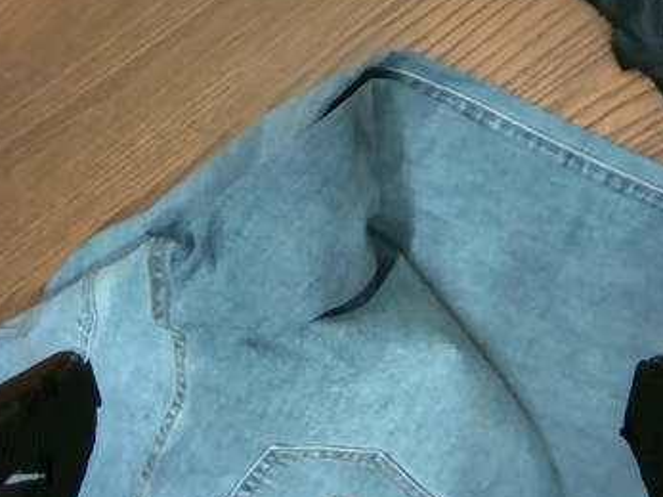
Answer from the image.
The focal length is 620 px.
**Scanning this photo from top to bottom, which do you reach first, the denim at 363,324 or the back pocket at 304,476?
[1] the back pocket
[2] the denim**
2

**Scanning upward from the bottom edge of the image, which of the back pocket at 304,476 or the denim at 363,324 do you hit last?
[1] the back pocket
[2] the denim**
2

